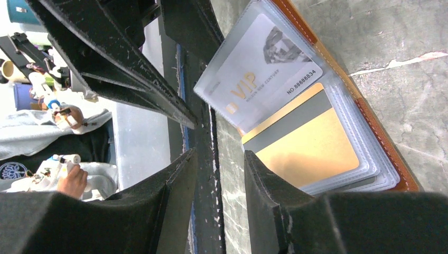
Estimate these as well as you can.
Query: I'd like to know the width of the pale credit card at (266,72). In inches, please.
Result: 2.1 inches
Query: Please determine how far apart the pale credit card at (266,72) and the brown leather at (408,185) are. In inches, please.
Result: 4.0 inches
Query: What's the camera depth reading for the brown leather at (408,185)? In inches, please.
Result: 4.5 inches
